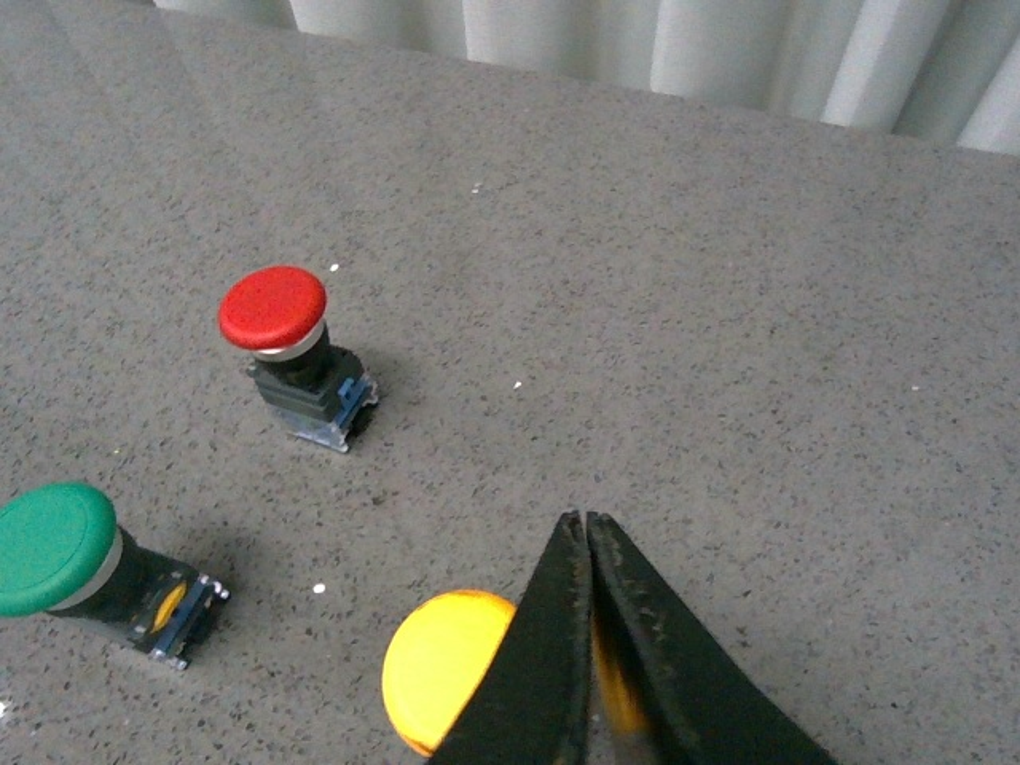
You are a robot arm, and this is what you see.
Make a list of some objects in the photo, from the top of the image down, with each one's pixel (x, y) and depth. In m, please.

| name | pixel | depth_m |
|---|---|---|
| red push button | [271, 308] | 0.225 |
| green push button | [54, 537] | 0.176 |
| yellow push button | [440, 654] | 0.153 |

